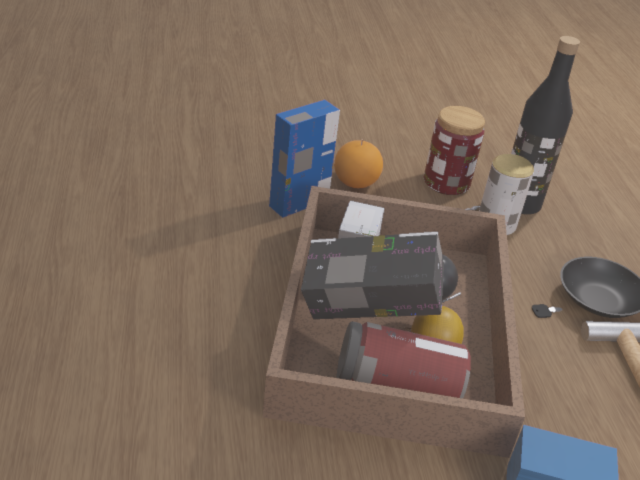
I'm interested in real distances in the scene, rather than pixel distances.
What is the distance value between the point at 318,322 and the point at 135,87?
732mm

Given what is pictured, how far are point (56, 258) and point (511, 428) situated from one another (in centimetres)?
67.6

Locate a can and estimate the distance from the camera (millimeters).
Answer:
[507, 188], 1254 millimeters

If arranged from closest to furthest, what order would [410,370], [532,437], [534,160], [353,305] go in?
[532,437] < [410,370] < [353,305] < [534,160]

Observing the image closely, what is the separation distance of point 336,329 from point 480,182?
1.590 feet

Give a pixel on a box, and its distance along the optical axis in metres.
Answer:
(302, 155), 1.243 metres

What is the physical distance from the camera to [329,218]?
1.260m

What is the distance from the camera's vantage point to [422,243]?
1.016 meters

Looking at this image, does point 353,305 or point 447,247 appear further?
point 447,247

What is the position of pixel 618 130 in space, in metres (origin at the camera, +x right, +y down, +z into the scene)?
(0.612, -0.225, 1.646)

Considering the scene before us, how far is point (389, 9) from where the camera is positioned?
2040 mm

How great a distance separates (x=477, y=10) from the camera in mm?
2094

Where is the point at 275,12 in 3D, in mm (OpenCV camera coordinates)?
(-108, -554, 1953)

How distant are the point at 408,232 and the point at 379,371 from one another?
35.5cm

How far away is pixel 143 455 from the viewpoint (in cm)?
91.3

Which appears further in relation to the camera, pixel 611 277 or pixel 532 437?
pixel 611 277

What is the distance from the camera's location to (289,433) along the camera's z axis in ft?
3.142

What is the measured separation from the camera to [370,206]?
3.949 ft

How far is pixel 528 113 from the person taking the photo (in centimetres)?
127.9
